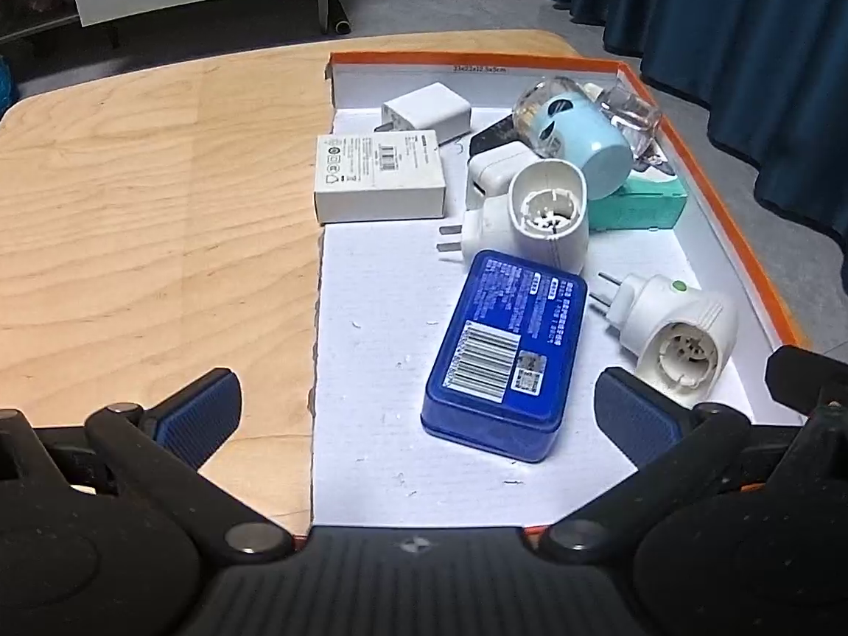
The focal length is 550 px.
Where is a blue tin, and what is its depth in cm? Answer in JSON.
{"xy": [506, 351], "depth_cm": 22.6}
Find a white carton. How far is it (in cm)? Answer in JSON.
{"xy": [381, 175], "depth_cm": 31.0}
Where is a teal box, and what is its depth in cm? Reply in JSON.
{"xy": [639, 202], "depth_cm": 30.8}
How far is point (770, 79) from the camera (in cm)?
91.8
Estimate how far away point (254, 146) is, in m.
0.369
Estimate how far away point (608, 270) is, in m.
0.300
